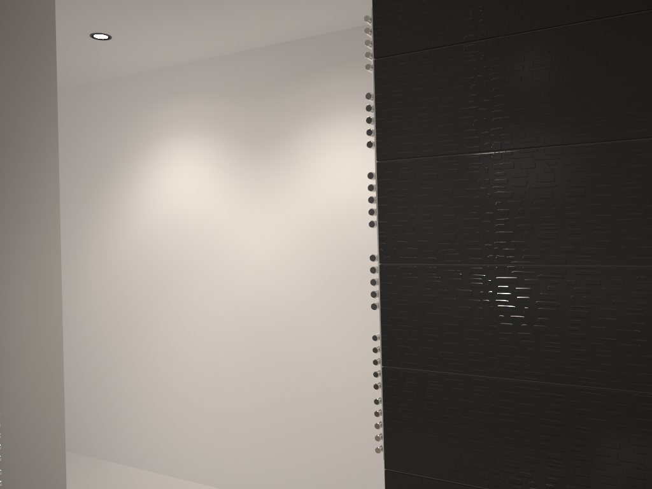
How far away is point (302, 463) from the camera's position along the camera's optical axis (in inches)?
120

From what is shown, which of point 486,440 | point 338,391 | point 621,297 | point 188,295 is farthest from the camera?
point 188,295

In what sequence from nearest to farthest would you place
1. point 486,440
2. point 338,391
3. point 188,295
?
1. point 486,440
2. point 338,391
3. point 188,295

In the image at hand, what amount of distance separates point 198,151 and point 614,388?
2.66 metres

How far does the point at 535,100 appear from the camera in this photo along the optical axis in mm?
1346

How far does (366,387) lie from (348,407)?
15 centimetres

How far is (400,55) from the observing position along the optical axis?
151 centimetres

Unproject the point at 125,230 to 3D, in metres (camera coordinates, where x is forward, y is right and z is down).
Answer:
(3.67, -1.31, 0.03)

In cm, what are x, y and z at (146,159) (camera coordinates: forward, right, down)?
(357, -113, -42)

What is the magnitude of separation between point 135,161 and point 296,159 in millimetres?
1201

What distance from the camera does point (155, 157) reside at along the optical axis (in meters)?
3.54

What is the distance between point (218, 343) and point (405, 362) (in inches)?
79.6

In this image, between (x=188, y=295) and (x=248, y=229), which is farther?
(x=188, y=295)

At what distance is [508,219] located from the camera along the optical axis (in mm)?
1378

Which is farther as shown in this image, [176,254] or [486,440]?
[176,254]

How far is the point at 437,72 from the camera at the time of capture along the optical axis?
1.46 m

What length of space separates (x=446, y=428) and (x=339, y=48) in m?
2.07

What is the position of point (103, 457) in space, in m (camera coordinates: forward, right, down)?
(3.78, -1.49, 1.55)

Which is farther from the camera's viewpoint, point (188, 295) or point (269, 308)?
point (188, 295)

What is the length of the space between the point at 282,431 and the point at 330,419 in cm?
32

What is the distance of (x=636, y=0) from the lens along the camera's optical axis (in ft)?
4.09

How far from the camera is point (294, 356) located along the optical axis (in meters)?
3.07

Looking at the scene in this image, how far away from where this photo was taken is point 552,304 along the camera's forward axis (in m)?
1.33
